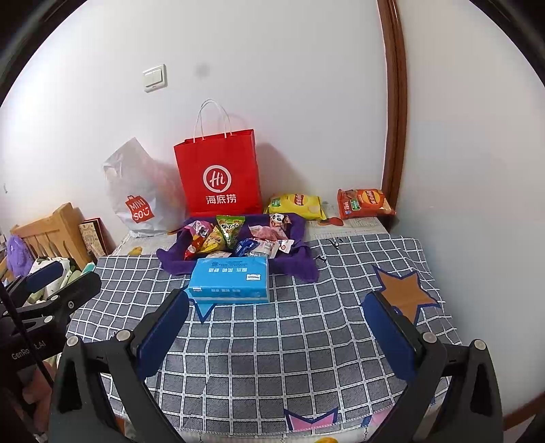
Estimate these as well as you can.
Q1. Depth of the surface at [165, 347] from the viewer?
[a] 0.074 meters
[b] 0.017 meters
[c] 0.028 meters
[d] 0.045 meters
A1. a

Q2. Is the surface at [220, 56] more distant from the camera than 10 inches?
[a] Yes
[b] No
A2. a

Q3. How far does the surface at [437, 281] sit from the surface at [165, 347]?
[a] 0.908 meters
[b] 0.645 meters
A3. b

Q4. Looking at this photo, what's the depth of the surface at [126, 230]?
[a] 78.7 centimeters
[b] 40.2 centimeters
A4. a

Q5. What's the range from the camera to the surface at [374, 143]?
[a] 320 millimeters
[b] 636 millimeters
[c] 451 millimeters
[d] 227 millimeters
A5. b

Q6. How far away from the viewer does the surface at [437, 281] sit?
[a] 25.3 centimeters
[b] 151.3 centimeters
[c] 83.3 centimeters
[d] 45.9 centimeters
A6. d

